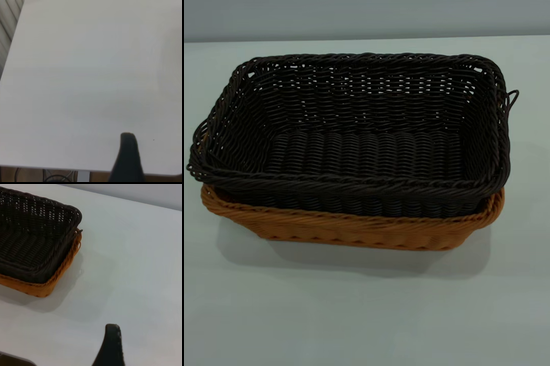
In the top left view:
In this picture, how far from the camera is pixel (154, 164)? In m, please.
0.441 m

How far from the camera would you say pixel (21, 33) is? In m, please.
0.647 m

whats closer to the camera pixel (100, 61) or pixel (36, 157)
Pixel (36, 157)

If I'm looking through this camera, how far away is pixel (3, 139)? In m, please.
0.501 m

Would you say pixel (108, 90) sits under 1.3 m away from the camera?
Yes

I need to know: is pixel (10, 112) over 0.92 m from the camera?
No

In the actual world, pixel (10, 112) is how far from pixel (21, 33)? In m, please.
0.235 m

